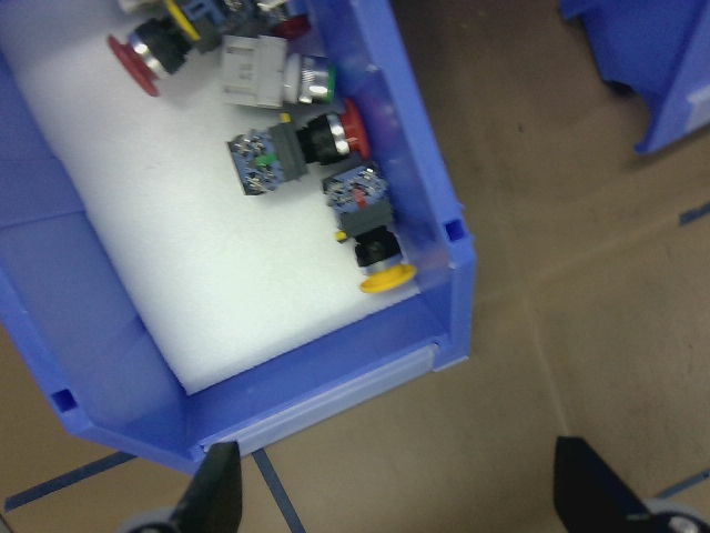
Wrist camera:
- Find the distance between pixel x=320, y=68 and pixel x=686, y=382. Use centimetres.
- Around 38.5 cm, point to point.
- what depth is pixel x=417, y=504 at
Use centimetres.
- Pixel x=417, y=504 sits about 42.3 cm away.
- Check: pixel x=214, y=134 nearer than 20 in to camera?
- Yes
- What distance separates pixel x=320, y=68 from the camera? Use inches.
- Depth: 11.3 in.
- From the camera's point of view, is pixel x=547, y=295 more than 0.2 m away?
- Yes
